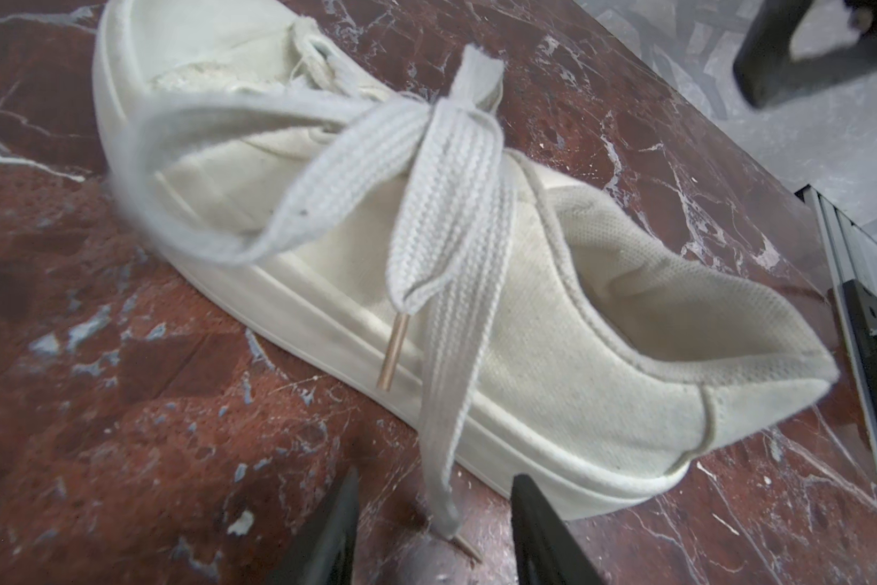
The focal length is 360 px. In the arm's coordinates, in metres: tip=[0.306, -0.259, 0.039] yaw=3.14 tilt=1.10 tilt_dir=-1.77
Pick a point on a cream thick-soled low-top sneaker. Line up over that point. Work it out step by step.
Cream thick-soled low-top sneaker: pixel (338, 204)
Spot straight below the gripper: (396, 510)
Offset right in the picture ≈ -0.038 m
Offset up in the picture ≈ 0.035 m
Picture right, in the arm's axes = (cos(yaw), sin(yaw)) = (cos(3.14), sin(3.14)) = (-1.000, 0.002)
Picture up, in the arm's axes = (-sin(yaw), cos(yaw)) = (-0.002, -1.000)
Move = offset right × picture right + offset up × picture up = -0.038 × (-1.000, 0.002) + 0.035 × (-0.002, -1.000) = (0.038, -0.035) m
Goal = tip + move = (0.306, -0.259) + (0.038, -0.035) = (0.344, -0.294) m
Distance to move = √(0.038² + (-0.035)²) = 0.052 m
Lined up already (within 0.02 m)? 0.052 ≥ 0.02, so no
